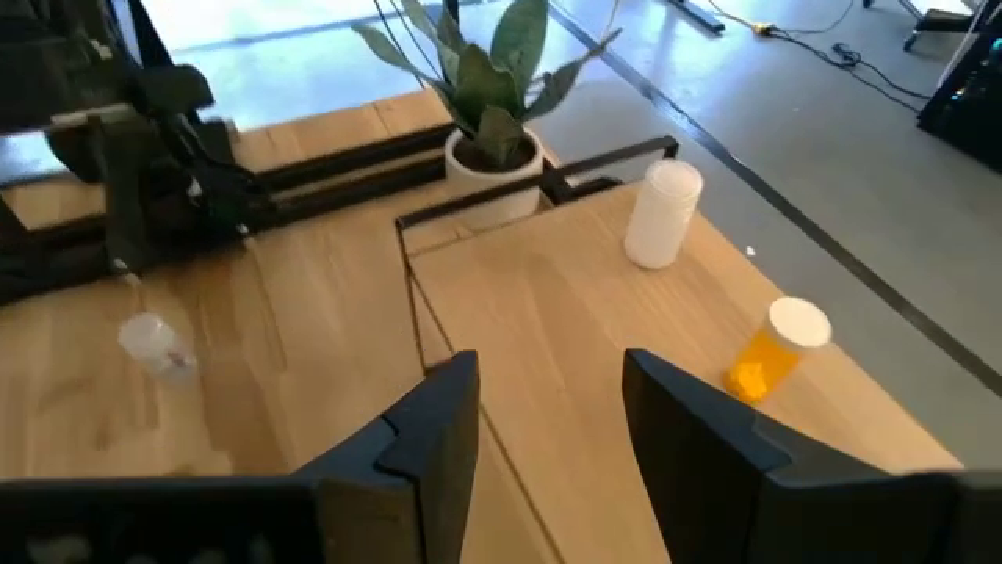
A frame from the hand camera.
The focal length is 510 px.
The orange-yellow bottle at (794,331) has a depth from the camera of nine inches.
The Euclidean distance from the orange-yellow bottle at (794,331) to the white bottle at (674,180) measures four inches.
